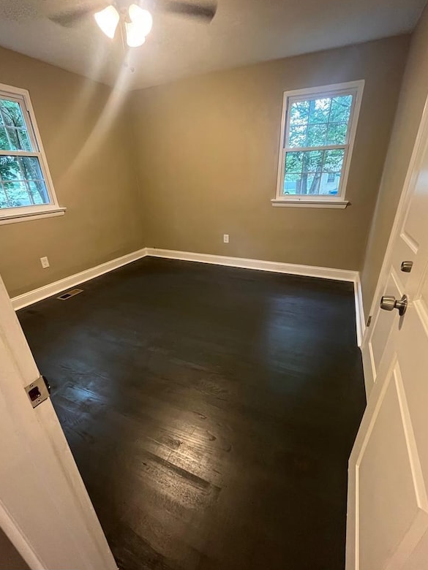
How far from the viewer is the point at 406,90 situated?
2.14 metres

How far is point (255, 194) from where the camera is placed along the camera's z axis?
3475 millimetres

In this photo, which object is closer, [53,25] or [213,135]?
[53,25]

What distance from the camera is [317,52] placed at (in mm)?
2664

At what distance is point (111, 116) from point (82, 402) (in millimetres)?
3673

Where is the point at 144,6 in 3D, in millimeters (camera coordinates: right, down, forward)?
(-503, -2010, 1885)

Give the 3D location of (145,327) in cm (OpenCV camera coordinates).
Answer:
(-66, 41, 242)

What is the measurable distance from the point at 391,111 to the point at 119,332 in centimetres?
344

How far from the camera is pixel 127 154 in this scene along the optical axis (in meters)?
3.91

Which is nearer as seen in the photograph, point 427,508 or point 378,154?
point 427,508

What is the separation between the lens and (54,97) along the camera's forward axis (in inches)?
113

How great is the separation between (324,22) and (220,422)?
317cm

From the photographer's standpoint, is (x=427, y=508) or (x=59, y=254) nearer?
(x=427, y=508)

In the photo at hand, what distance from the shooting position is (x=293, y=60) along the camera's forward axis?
2.78 m

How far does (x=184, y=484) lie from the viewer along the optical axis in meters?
1.17

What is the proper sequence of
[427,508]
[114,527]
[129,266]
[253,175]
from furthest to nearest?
[129,266]
[253,175]
[114,527]
[427,508]

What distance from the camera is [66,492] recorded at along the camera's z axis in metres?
0.62

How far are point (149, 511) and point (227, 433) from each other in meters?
0.51

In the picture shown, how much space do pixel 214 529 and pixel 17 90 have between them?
3851mm

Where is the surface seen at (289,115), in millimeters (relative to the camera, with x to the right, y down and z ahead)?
(874, -1973, 3016)

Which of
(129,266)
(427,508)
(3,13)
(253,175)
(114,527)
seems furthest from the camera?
(129,266)

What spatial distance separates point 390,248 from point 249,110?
2498 mm

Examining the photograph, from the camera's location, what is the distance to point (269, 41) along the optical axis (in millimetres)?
2440
